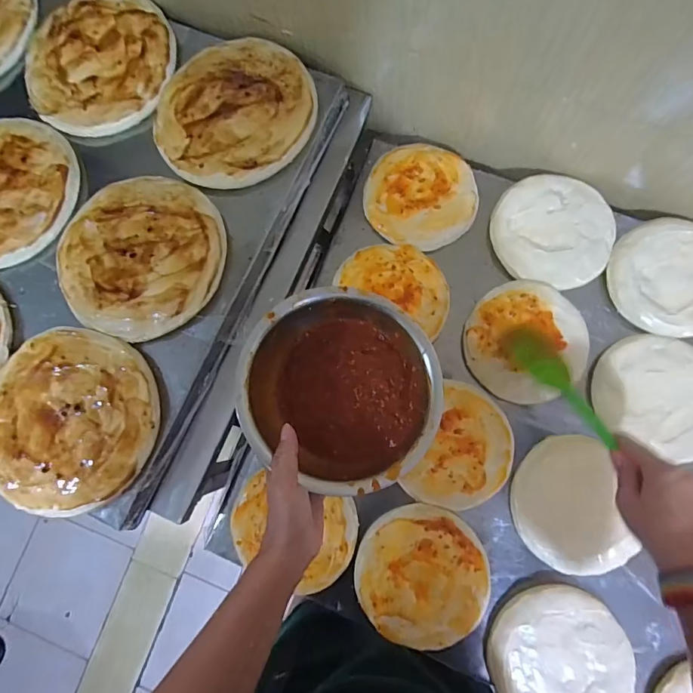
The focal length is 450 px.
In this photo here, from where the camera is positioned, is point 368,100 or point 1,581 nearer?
point 368,100

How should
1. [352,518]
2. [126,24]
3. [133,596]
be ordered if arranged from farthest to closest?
[133,596], [126,24], [352,518]

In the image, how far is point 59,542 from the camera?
4.176 feet

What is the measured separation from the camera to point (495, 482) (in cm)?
52.6

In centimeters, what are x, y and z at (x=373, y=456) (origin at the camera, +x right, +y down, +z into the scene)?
(2.7, 11.1, 45.1)

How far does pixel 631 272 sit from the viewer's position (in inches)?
21.95

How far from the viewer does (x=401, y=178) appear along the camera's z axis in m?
0.598

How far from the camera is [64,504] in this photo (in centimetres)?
48.1

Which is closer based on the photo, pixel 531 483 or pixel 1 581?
pixel 531 483

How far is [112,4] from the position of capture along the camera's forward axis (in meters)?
0.589

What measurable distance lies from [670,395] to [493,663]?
37.2 centimetres

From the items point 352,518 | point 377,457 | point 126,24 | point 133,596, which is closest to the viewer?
point 377,457

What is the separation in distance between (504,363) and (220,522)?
0.407 metres

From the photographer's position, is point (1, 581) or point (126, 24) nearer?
point (126, 24)

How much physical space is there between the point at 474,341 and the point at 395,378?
0.142 meters

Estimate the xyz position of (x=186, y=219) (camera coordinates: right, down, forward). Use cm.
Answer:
(-18.8, -14.9, 52.4)

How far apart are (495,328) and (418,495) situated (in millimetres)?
224

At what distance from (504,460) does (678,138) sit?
399 millimetres

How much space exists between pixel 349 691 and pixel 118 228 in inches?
23.03

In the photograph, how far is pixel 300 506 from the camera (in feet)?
1.222

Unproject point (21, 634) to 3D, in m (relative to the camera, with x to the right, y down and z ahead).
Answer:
(-0.915, 0.811, 1.256)

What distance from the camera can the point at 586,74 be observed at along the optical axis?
44.9cm

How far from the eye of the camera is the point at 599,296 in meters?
0.575
